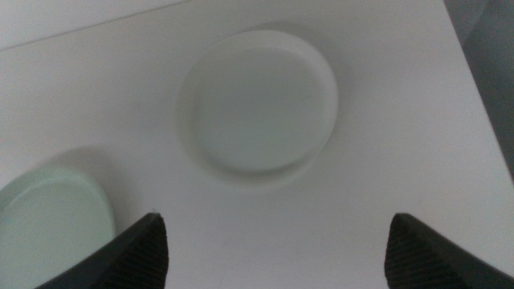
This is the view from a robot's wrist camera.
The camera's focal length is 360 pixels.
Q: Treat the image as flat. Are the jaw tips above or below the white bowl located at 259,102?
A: Below.
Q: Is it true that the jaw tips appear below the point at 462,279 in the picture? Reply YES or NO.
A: NO.
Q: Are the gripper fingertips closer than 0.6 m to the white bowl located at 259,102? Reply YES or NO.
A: YES.
